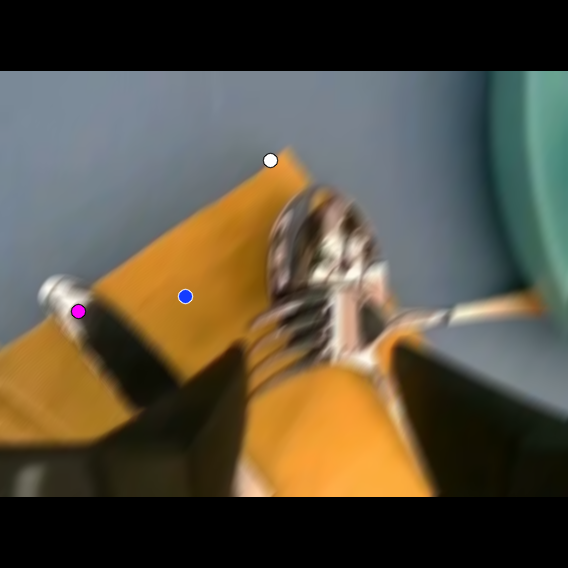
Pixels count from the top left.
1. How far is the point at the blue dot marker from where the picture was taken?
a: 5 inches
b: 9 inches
a: 5 inches
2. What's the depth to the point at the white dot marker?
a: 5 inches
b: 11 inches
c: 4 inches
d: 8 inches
a: 5 inches
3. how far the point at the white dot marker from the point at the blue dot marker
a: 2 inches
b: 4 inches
a: 2 inches
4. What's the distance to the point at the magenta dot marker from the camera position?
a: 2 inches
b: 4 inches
b: 4 inches
